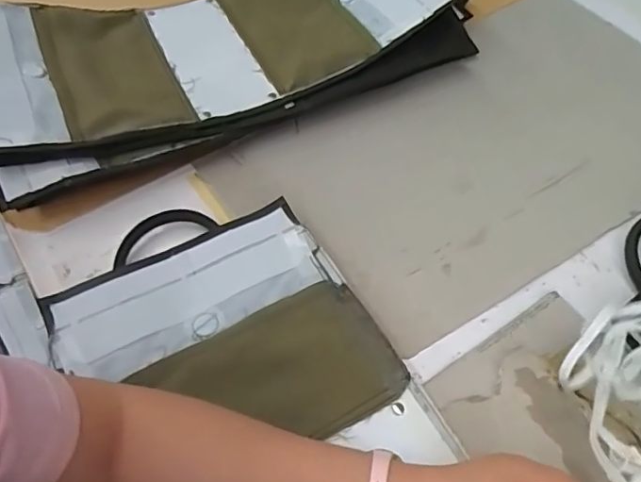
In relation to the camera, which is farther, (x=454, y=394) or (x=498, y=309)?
(x=498, y=309)

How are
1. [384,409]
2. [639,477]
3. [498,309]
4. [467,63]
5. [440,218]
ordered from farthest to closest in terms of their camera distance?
[467,63] > [440,218] > [498,309] > [384,409] > [639,477]

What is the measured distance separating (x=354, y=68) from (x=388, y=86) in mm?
48

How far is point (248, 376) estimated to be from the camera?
43.1cm

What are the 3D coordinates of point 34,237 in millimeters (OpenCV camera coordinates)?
(-279, -3, 521)

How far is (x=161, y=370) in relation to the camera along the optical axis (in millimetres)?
428

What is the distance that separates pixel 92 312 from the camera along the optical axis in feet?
1.486

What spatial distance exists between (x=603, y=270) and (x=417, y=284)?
0.172 meters

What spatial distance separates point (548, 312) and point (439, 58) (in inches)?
12.47

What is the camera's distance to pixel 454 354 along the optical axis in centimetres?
44.1

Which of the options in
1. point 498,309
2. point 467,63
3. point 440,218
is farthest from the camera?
point 467,63

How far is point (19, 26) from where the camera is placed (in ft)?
1.948

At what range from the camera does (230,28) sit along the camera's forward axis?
2.118 ft

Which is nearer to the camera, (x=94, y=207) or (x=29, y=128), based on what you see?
(x=29, y=128)

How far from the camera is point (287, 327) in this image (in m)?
0.453

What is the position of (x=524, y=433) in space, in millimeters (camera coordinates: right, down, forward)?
(157, 148, 400)

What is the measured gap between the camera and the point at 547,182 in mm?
538

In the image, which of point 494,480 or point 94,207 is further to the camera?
point 94,207

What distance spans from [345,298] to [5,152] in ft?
1.088

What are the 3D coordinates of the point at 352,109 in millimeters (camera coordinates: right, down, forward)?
(35, -144, 596)

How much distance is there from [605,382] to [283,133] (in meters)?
0.384

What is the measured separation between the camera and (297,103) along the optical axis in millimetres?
580

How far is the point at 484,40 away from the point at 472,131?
15.7cm
